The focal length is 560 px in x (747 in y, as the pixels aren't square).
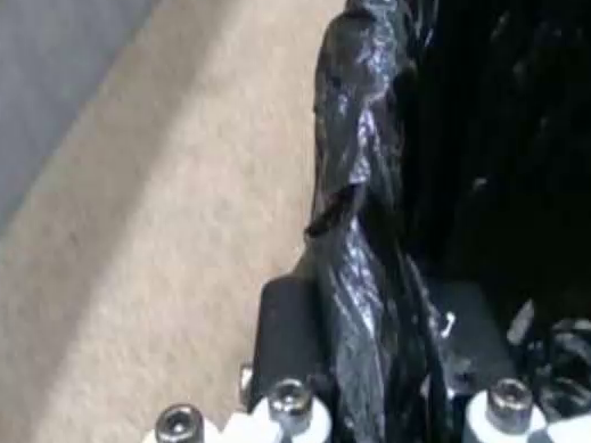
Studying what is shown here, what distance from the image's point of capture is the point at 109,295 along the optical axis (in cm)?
45.3

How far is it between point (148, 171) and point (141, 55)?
10.4 cm

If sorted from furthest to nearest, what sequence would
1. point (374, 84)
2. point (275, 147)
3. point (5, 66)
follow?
point (275, 147)
point (5, 66)
point (374, 84)

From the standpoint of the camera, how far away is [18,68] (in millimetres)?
438

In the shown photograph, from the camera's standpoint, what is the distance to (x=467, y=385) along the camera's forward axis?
87mm

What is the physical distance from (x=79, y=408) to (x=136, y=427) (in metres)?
0.047

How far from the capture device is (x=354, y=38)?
0.128 meters

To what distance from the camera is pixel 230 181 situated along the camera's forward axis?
48.5 cm

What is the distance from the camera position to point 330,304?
0.097 m

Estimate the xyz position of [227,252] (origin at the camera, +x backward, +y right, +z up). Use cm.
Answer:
(-45.7, -5.5, -1.9)

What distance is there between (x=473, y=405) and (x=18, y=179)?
47.0cm

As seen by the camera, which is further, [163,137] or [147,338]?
[163,137]

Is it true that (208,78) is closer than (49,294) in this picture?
No

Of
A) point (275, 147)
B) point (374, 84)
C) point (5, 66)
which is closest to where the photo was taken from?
point (374, 84)

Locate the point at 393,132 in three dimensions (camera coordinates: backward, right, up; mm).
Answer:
(-112, 20, 13)

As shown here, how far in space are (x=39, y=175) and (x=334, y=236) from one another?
45.4 cm

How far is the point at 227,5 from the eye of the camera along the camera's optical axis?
1.880 feet

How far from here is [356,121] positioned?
11.4 centimetres

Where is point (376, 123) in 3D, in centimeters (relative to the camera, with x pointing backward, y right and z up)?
(-11.2, 1.6, 1.5)

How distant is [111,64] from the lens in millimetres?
537

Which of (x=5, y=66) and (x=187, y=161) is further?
(x=187, y=161)

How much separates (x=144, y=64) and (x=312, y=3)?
0.169 m

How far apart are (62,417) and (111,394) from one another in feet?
0.124
